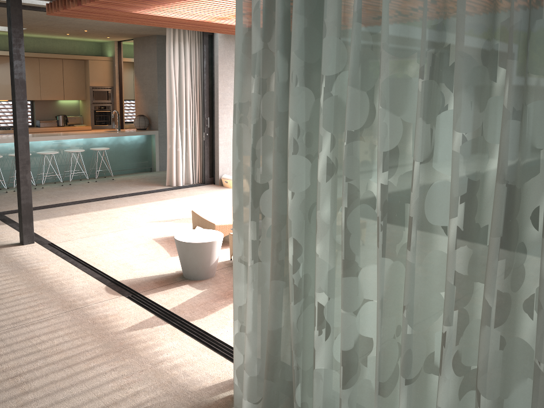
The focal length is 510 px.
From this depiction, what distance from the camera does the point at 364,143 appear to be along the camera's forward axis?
2.07m

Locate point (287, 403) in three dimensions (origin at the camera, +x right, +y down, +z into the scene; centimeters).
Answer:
(8, 102, 272)

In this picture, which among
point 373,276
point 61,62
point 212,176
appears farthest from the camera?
point 61,62

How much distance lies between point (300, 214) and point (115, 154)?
9.03m

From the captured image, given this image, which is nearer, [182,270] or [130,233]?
[182,270]

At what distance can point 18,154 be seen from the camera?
565 centimetres

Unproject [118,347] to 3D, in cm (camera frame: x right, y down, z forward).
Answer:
(-106, 98, 362)

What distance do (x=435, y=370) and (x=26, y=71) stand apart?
11.4 m

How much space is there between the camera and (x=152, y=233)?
648cm

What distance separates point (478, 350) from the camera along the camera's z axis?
5.89 ft

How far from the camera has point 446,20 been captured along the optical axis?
5.79ft

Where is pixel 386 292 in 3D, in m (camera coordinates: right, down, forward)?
(0.45, 0.35, 2.03)

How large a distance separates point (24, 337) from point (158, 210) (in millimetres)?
4016

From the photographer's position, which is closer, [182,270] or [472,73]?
[472,73]

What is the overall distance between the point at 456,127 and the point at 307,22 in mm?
819

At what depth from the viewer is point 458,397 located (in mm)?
1915

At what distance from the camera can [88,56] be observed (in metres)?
11.7

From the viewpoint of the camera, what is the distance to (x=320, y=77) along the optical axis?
2.24 m

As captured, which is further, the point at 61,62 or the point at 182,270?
the point at 61,62

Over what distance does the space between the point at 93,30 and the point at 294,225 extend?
9.17m

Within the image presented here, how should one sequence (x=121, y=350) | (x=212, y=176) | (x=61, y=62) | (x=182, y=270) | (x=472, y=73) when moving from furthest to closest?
(x=61, y=62) > (x=212, y=176) > (x=182, y=270) > (x=121, y=350) > (x=472, y=73)

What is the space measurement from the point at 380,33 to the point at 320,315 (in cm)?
126

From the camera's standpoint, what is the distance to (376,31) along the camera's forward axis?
1.98 m
